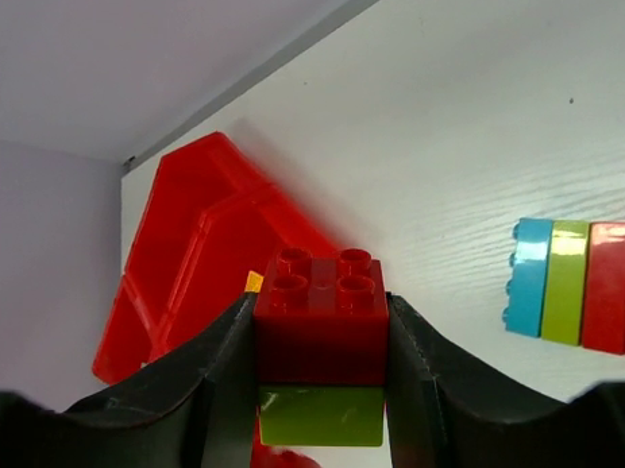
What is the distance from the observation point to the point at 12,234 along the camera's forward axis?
2.434ft

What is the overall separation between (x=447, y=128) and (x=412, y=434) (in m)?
0.309

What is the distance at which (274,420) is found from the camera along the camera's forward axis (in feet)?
0.441

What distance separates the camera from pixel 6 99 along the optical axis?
63.3cm

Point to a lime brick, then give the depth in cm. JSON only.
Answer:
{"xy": [321, 417], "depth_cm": 13.3}

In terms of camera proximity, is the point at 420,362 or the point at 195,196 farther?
the point at 195,196

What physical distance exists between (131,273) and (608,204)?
45.5cm

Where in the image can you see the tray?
(184,246)

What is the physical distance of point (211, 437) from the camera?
8.3 centimetres

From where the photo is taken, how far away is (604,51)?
0.293m

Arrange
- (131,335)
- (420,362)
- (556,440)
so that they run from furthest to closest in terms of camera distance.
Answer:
(131,335), (420,362), (556,440)

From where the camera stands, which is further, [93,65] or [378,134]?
[93,65]

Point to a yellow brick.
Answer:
(254, 281)

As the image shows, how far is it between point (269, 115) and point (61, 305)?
44.8 centimetres

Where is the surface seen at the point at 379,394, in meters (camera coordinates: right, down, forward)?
(0.016, 0.039, 0.129)

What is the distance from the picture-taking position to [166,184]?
0.544 metres

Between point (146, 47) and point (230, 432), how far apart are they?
52.8cm

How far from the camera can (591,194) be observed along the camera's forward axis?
0.291 m

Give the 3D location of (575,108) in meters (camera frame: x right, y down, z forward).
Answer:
(0.152, -0.073, 0.303)

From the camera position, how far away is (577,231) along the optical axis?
265mm
